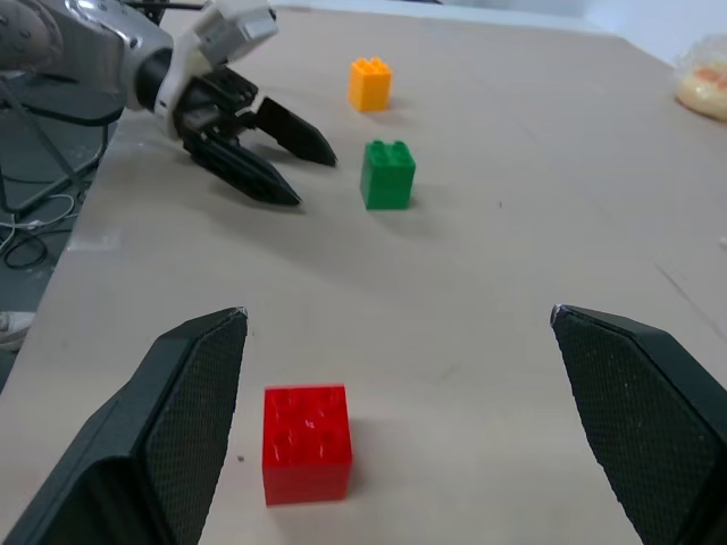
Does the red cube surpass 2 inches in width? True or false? false
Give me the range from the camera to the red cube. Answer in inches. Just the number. 6.2
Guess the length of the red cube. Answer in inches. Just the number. 1.7
